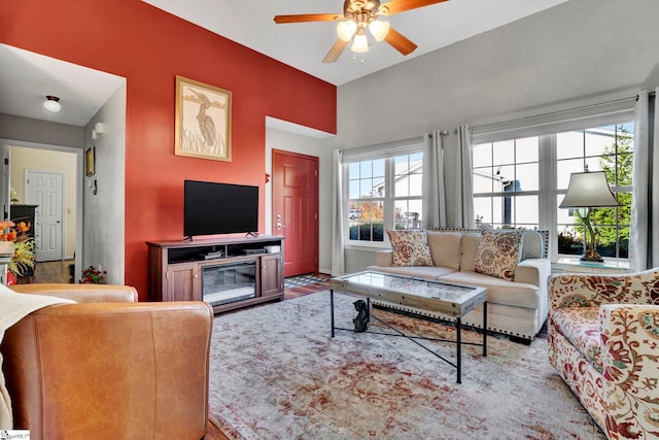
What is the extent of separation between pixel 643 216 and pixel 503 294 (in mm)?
1481

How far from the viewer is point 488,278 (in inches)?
113

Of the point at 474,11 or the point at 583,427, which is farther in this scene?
the point at 474,11

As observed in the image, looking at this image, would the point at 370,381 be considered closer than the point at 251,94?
Yes

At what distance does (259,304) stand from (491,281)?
2489 millimetres

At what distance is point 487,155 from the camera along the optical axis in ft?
12.8

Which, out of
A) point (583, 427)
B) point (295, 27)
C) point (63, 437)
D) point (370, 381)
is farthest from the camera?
point (295, 27)

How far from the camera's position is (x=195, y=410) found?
4.03ft

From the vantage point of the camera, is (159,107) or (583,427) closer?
(583,427)

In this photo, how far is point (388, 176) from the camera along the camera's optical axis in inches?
191

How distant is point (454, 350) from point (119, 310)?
7.38 ft

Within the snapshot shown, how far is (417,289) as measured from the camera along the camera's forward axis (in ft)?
7.75

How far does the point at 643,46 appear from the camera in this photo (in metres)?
2.85

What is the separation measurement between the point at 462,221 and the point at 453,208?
234 millimetres

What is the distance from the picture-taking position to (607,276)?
1937 millimetres

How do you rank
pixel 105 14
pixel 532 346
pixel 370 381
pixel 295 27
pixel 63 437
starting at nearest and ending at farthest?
pixel 63 437
pixel 370 381
pixel 532 346
pixel 105 14
pixel 295 27

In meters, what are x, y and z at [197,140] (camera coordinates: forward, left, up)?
(3.62, 1.53, 0.92)

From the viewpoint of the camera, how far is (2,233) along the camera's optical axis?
1955 millimetres

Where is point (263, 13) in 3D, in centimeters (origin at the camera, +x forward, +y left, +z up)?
(336, 71, 221)

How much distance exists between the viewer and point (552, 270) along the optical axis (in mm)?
3334

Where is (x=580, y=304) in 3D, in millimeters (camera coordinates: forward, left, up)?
(1961, -1573, -530)

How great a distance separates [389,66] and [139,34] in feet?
10.4

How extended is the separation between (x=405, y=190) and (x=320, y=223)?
166 centimetres
